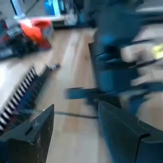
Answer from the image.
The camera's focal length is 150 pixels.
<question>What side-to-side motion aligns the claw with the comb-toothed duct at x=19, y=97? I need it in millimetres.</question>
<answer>left by 121 millimeters</answer>
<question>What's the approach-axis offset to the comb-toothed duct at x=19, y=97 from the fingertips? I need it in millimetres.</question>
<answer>235 millimeters</answer>
